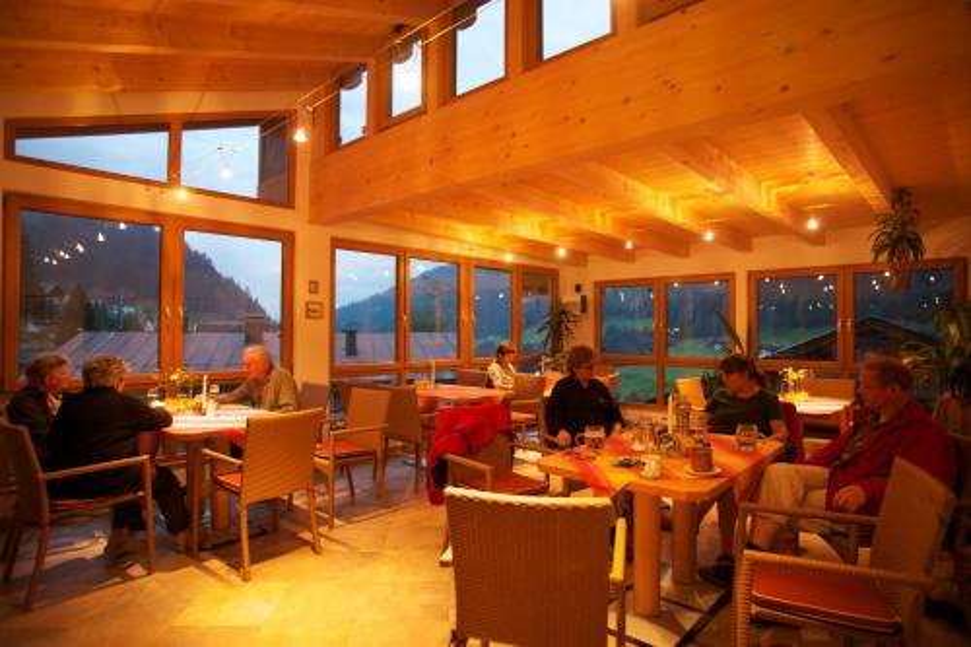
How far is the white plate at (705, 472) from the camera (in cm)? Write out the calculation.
Edges: (683, 471), (721, 471)
Actual size: about 16.5 cm
Apparent size = 721 - 683 = 38 px
Focal length: about 560 px
Distance = focal length * actual size / apparent size = 560 * 16.5 / 38 = 243.2 cm
